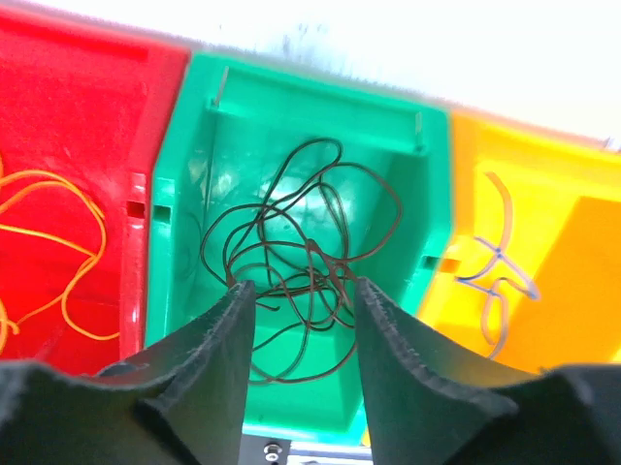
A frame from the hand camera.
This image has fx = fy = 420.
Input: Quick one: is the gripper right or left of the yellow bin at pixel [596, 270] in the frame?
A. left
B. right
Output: A
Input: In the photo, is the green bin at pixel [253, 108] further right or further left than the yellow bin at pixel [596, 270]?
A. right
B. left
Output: B
